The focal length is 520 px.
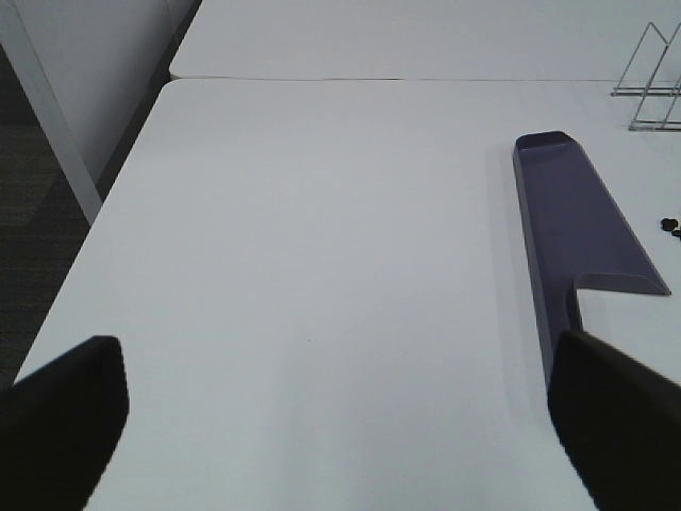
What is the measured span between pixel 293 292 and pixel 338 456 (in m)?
0.140

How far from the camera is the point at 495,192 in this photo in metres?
0.526

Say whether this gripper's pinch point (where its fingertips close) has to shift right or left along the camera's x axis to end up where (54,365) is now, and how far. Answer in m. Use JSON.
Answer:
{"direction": "left", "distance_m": 0.053}

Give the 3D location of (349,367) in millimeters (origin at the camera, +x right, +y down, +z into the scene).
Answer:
(8, 103, 401)

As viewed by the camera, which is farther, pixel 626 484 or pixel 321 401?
pixel 321 401

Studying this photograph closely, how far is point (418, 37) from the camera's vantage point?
724mm

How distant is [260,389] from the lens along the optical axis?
0.390 meters

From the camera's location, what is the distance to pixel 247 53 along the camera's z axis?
0.700 m

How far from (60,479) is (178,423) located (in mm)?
301

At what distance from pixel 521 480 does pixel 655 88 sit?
0.516 metres

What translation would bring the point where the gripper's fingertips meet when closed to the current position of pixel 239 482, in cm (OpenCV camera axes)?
(-6.5, 13.3, 22.7)

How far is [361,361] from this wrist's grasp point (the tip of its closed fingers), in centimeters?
29.2

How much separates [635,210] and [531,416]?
251 mm

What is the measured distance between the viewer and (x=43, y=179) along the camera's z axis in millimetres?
1644

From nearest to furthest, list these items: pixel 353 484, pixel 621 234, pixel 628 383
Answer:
1. pixel 628 383
2. pixel 353 484
3. pixel 621 234

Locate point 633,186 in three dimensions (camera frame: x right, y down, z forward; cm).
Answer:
(29.5, -4.5, 52.9)

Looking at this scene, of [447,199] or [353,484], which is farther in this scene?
[447,199]

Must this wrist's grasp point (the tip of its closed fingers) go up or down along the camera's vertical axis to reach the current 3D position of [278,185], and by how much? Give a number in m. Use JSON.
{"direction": "up", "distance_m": 0.079}

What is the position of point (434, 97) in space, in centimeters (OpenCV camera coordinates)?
(11.6, -16.2, 63.3)

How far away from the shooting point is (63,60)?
0.518 m

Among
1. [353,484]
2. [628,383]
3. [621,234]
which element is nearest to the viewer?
[628,383]

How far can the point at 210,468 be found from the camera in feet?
1.159

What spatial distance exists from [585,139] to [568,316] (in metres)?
0.239

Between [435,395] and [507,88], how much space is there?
1.352 feet

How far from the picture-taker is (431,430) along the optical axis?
0.369 m

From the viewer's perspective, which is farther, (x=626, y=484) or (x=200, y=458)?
(x=200, y=458)

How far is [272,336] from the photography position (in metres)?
0.419
